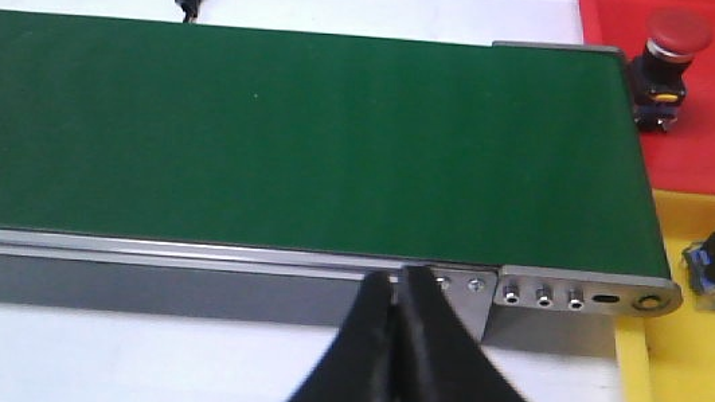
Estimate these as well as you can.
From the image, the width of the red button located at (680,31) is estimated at 3.5 centimetres.
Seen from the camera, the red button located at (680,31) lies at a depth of 39.1 centimetres.
